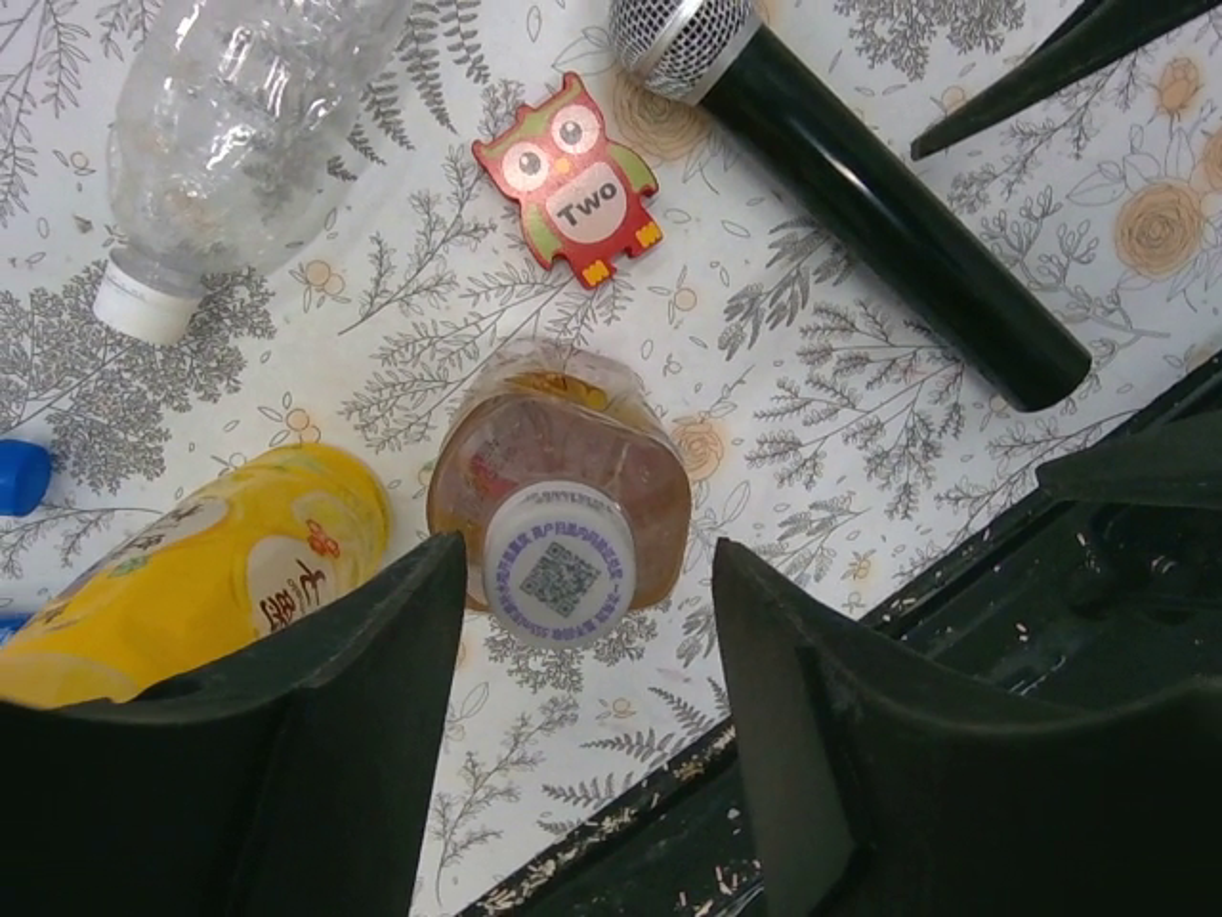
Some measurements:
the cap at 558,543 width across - 1.1 in
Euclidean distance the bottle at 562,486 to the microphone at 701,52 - 7.2 in
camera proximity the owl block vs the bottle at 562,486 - The bottle
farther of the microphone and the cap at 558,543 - The microphone
